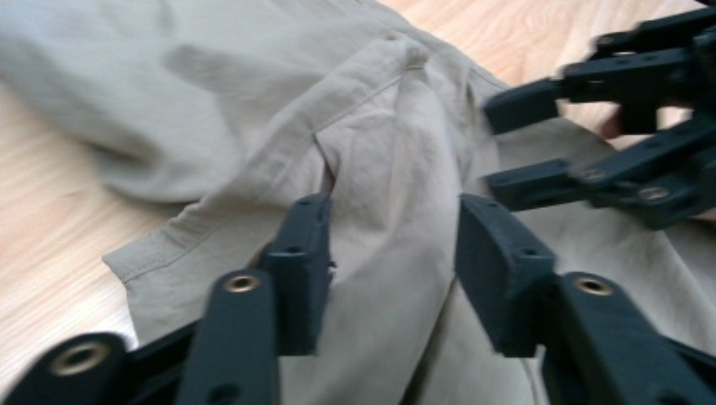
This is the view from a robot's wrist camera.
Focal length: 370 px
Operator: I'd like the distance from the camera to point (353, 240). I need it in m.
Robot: 0.167 meters
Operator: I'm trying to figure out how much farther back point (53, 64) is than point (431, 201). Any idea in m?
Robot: 0.031 meters
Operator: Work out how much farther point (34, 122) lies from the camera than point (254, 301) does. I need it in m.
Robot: 0.139 meters
